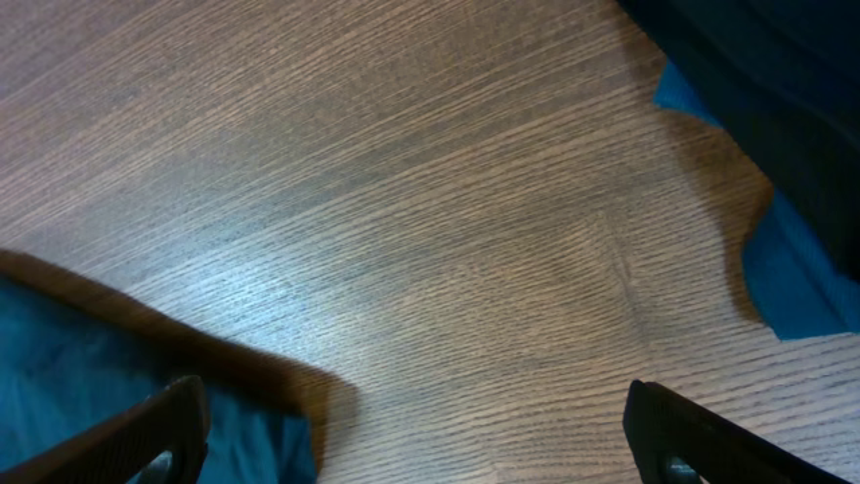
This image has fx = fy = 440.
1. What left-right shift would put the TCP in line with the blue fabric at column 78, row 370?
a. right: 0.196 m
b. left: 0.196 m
b. left: 0.196 m
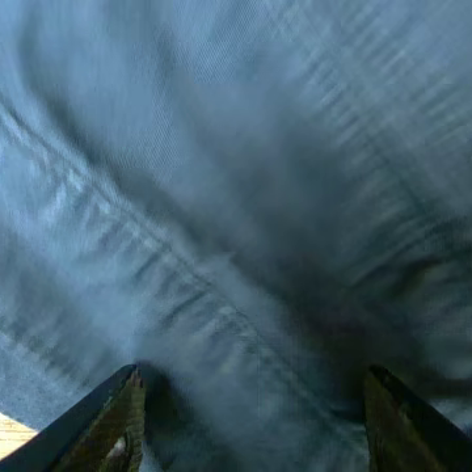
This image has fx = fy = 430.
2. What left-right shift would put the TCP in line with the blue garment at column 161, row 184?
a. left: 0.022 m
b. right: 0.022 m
a. left: 0.022 m
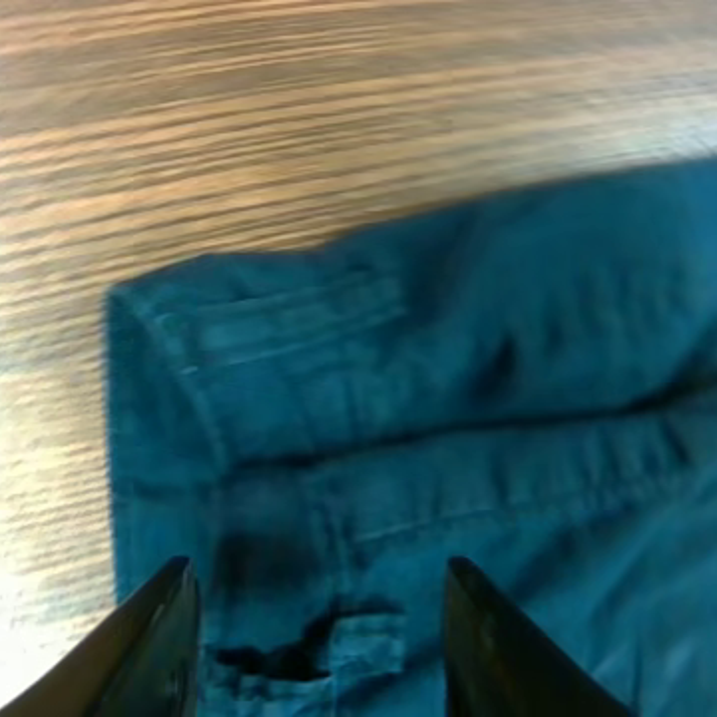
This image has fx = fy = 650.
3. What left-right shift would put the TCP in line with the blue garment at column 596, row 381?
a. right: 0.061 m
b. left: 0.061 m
a. right: 0.061 m
